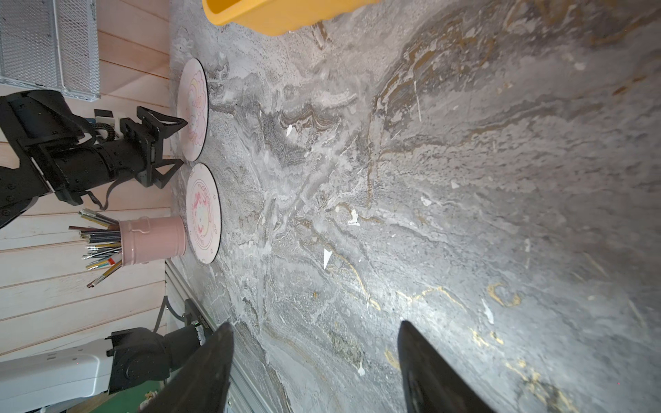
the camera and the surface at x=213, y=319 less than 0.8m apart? Yes
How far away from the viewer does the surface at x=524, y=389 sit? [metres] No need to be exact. Roughly 0.13m
